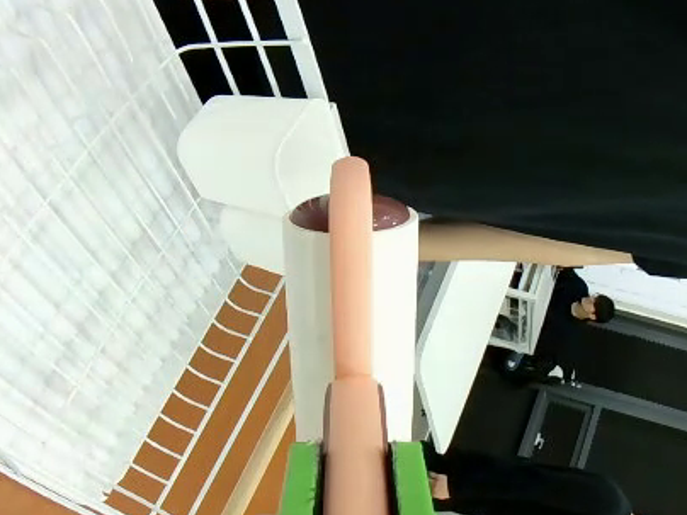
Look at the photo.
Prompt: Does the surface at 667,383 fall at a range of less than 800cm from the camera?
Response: Yep

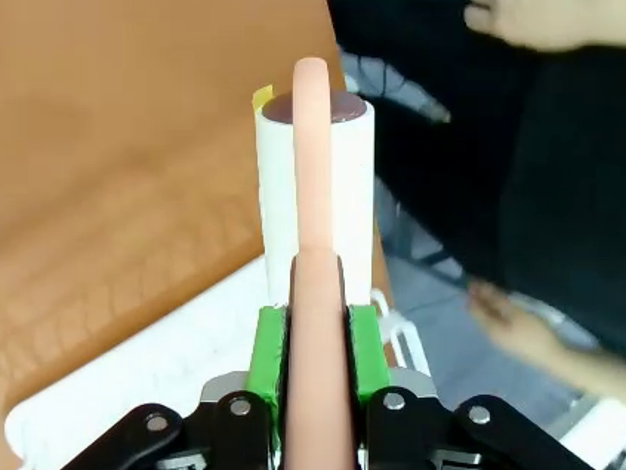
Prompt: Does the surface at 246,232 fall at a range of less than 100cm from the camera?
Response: Yep

